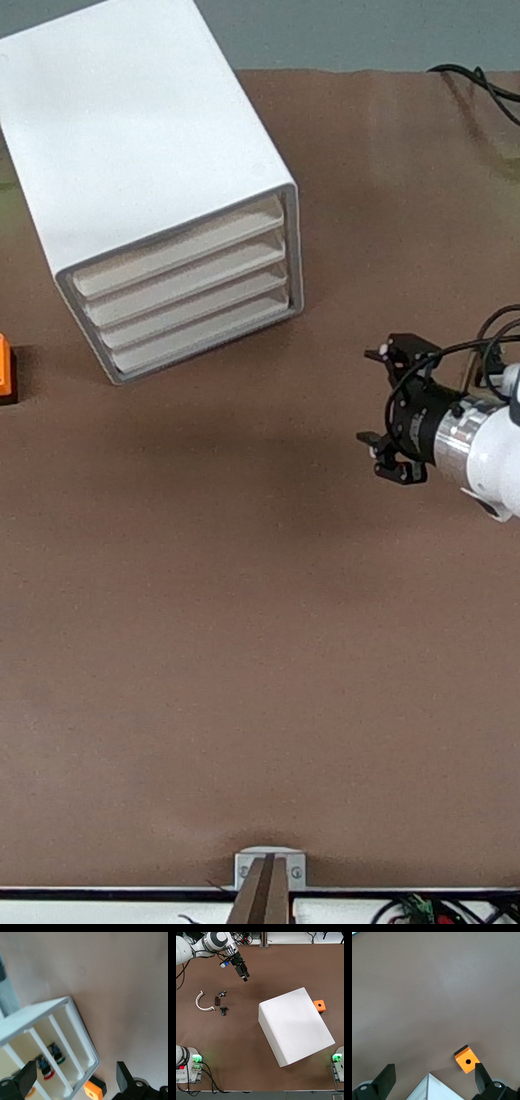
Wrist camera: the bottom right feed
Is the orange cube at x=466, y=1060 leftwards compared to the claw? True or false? False.
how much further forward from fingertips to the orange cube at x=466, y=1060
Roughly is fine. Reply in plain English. About 36 centimetres.
